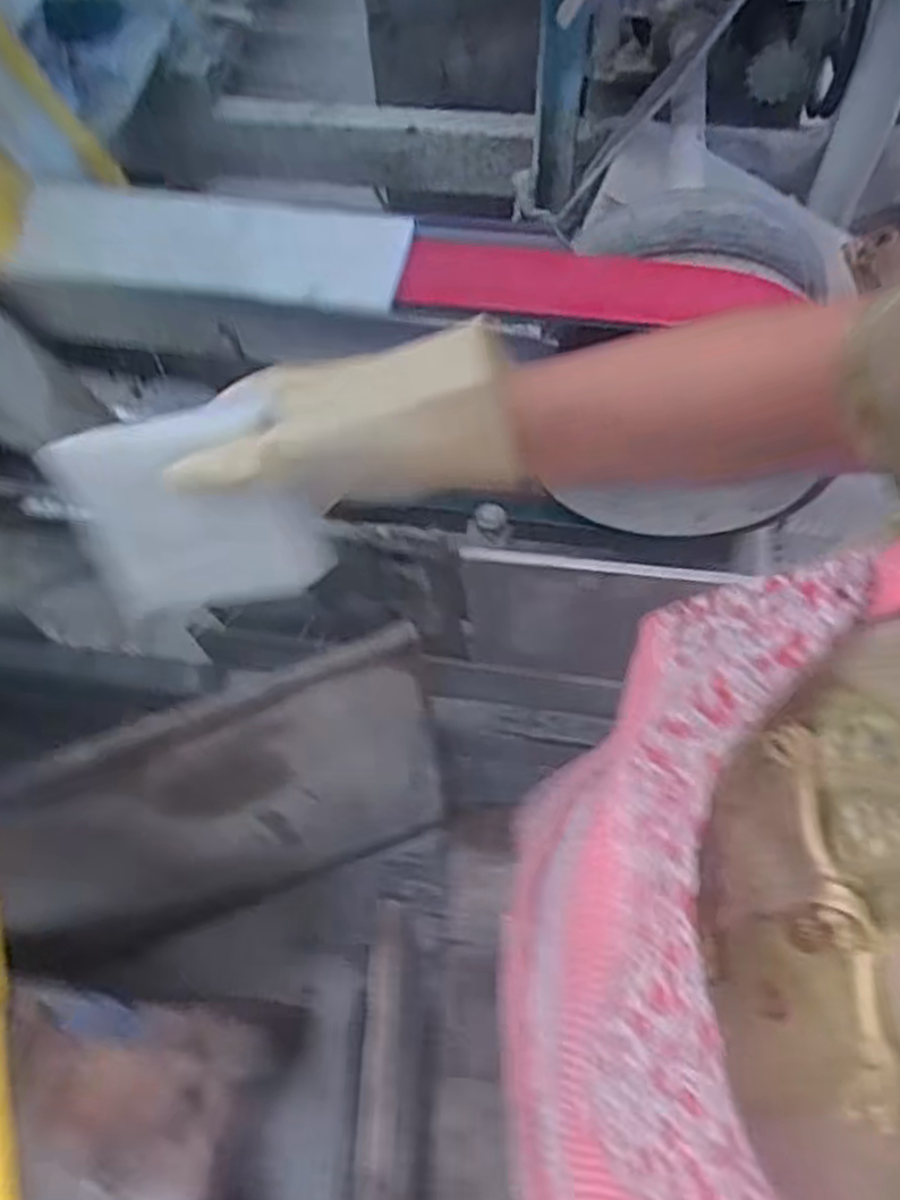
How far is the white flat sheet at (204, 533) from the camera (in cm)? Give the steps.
Endpoints: (37, 454), (334, 565)
Physical size ~ 16.1 cm
Apparent size = sqrt((334 - 37)**2 + (565 - 454)**2) = 317 px
Focal length ~ 830 px
Distance = focal length * physical size / apparent size = 830 * 16.1 / 317 = 42.2 cm
